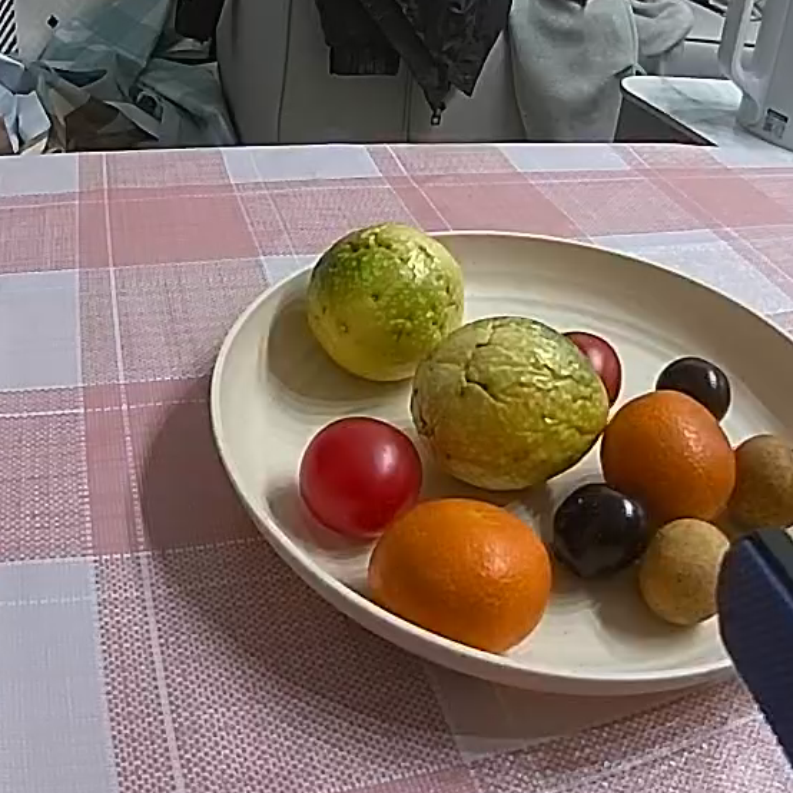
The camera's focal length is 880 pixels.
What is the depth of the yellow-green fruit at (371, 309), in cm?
26.7
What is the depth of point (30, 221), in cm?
37.1
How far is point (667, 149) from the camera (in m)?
0.510
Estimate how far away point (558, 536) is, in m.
0.211
